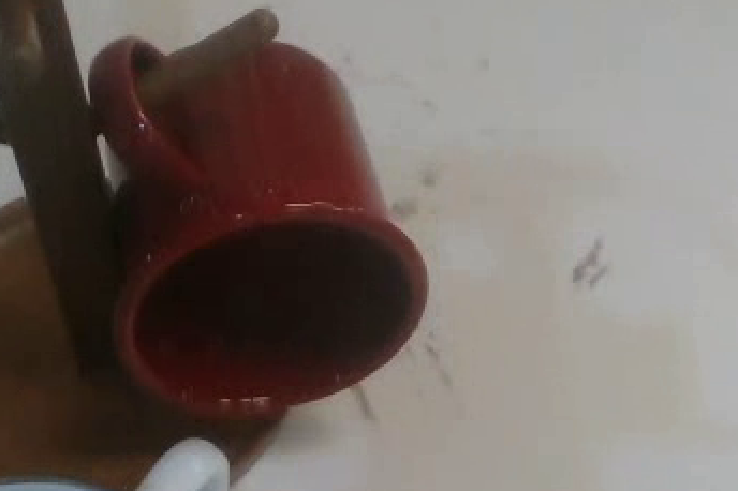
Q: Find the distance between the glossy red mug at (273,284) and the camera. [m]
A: 0.460 m
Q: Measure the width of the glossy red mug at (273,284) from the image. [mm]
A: 82 mm
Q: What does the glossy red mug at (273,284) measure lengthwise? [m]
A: 0.119 m
